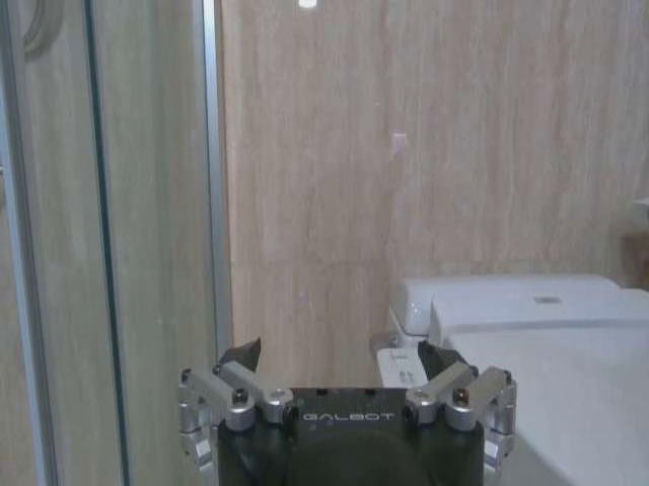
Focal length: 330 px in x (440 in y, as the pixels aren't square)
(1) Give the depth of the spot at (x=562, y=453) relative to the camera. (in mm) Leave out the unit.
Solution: 351
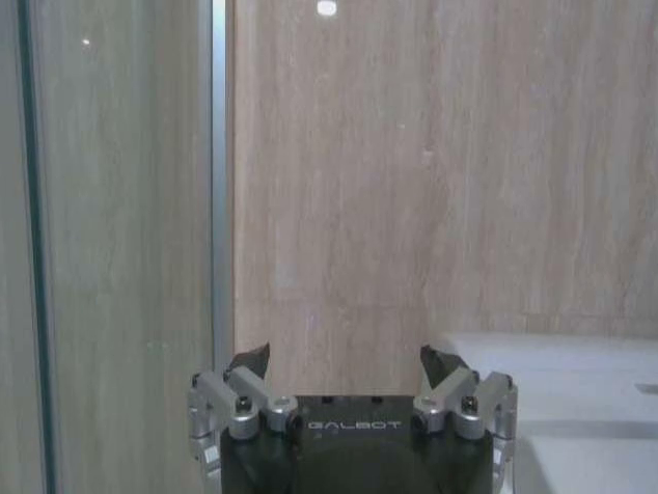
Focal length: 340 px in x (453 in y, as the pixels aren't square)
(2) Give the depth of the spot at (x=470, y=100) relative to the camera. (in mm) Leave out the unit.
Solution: 609
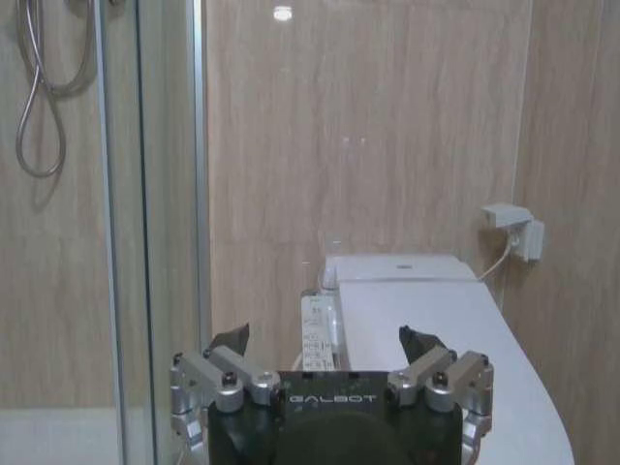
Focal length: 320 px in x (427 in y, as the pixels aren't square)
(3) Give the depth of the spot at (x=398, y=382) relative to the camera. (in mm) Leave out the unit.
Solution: 137
